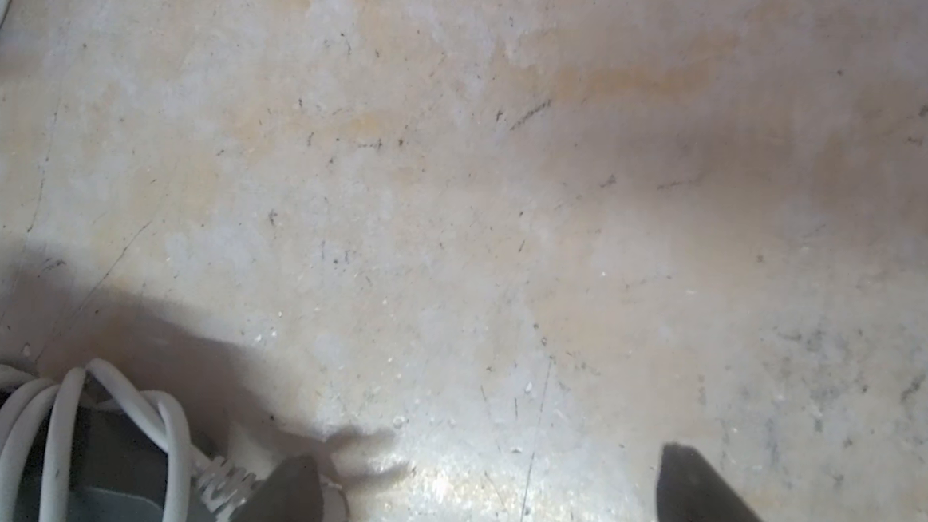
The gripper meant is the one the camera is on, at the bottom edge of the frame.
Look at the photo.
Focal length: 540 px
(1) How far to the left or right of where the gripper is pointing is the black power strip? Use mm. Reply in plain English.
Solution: The left/right gap between the gripper fingers and the black power strip measures 137 mm left.
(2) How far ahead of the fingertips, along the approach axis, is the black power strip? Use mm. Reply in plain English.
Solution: The approach depth from the fingertips to the black power strip is about 72 mm.
